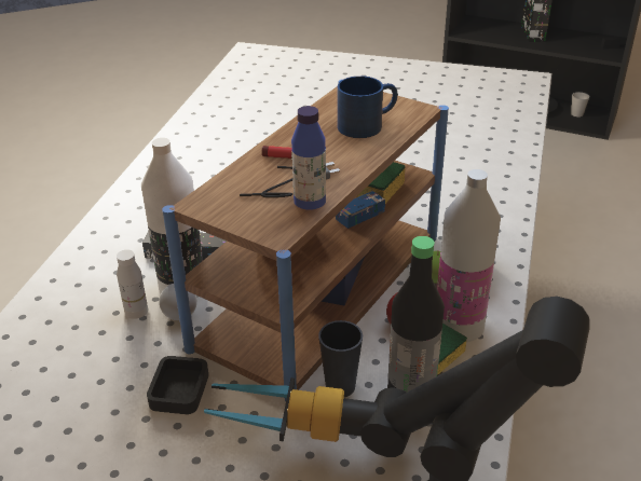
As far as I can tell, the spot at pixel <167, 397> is 1.29 metres from the camera.
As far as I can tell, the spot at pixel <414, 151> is 1.89 metres from the camera.
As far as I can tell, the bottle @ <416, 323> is 1.15 metres from the camera.
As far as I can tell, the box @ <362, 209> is 1.39 metres from the camera.
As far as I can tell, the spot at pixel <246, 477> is 1.16 metres from the camera.
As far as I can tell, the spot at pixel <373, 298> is 1.45 metres from the camera.
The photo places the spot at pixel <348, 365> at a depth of 1.23 metres.
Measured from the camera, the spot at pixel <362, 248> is 1.34 metres away.
